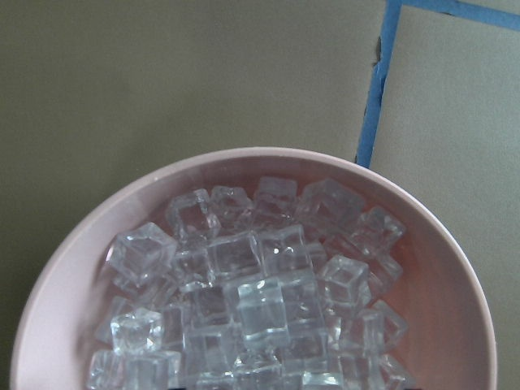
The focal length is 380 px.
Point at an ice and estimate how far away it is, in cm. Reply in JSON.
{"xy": [141, 252], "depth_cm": 18.2}
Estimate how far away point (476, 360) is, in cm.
16.8
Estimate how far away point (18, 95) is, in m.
0.232
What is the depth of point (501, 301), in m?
0.267
